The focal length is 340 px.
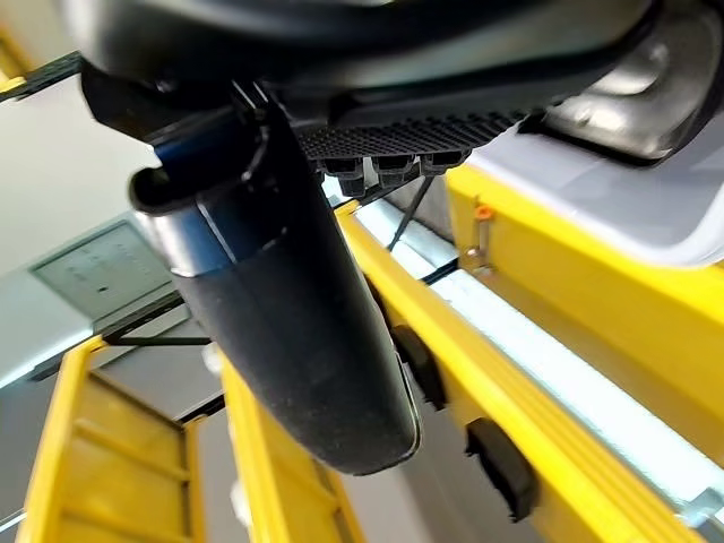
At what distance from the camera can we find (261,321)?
5.3cm

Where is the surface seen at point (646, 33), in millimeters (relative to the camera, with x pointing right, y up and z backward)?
(42, 37, -49)

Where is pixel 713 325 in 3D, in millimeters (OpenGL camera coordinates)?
(558, -67, -531)

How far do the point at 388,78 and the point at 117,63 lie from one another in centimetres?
3.6

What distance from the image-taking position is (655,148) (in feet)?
0.977

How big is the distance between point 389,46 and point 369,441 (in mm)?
64

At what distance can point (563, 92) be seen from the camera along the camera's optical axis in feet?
0.169

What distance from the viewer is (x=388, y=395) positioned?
0.065 metres

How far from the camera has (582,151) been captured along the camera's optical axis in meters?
0.366

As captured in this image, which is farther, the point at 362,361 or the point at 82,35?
the point at 362,361

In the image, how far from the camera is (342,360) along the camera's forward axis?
0.058m

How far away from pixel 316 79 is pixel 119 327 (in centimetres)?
115.6

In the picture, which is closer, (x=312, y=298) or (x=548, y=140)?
(x=312, y=298)

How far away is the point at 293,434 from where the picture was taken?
63 millimetres

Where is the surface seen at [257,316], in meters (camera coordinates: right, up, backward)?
(-0.016, -0.005, -0.052)

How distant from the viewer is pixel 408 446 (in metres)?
0.072

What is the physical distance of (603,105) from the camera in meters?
0.316

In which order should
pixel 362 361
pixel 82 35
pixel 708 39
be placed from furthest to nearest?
pixel 708 39, pixel 362 361, pixel 82 35

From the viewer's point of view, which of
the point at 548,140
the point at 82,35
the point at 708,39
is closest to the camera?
the point at 82,35

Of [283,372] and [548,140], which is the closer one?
[283,372]

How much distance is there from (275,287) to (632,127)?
38.8 cm

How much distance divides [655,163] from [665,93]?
0.200 feet
